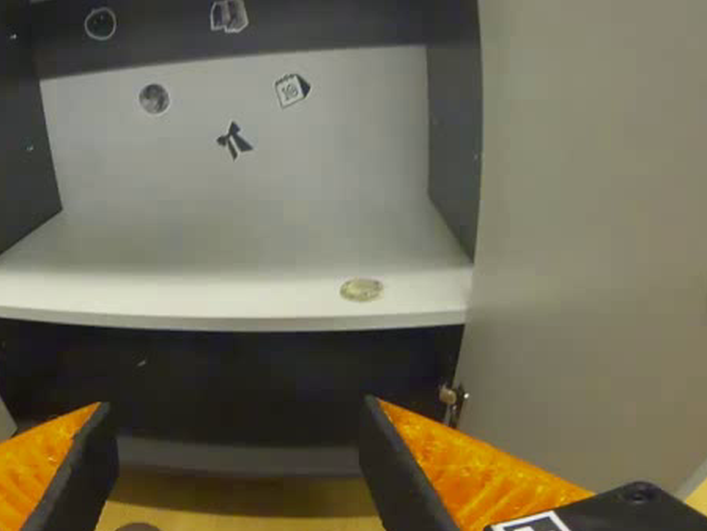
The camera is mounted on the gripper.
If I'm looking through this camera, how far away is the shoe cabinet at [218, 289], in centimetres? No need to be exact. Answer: 42 centimetres.
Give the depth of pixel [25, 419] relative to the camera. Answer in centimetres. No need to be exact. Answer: 45 centimetres.
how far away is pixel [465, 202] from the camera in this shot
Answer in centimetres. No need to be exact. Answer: 46 centimetres.
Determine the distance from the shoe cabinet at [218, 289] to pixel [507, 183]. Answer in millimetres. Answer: 253 millimetres.
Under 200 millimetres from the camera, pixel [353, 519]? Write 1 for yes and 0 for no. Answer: 0
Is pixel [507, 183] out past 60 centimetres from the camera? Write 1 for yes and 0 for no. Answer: 0
